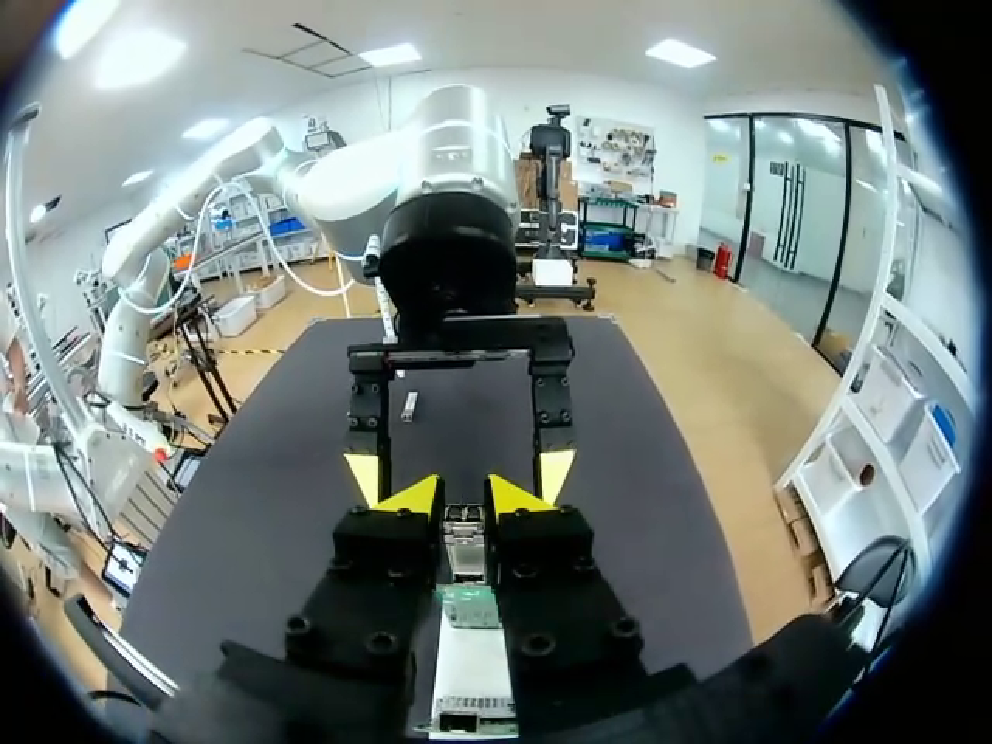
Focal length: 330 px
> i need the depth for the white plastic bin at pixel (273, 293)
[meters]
2.862
